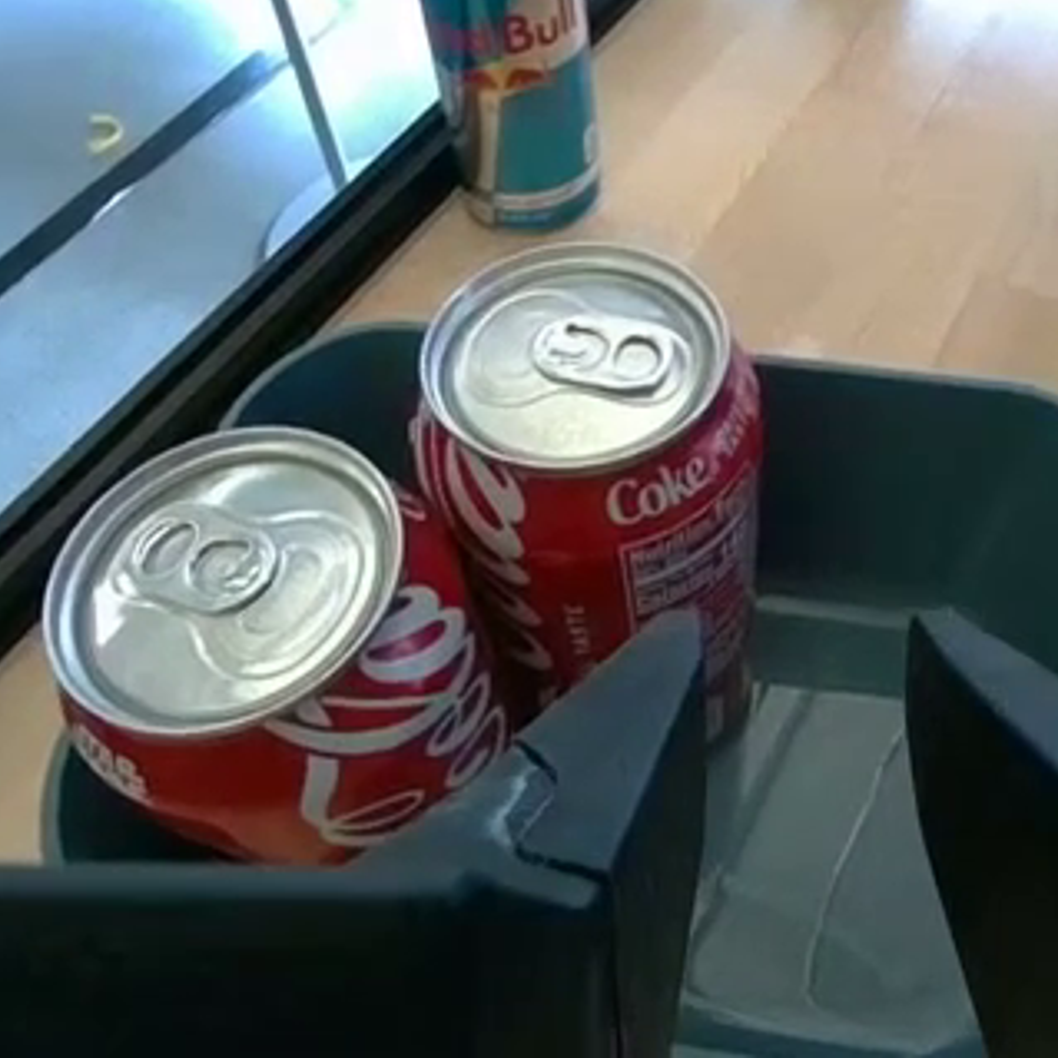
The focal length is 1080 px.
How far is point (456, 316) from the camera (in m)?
0.196
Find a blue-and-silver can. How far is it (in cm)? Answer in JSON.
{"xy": [535, 164], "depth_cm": 37.3}
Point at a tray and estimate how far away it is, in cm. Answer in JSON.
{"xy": [953, 492], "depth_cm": 26.5}
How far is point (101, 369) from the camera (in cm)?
152.9
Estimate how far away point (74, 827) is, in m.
0.182
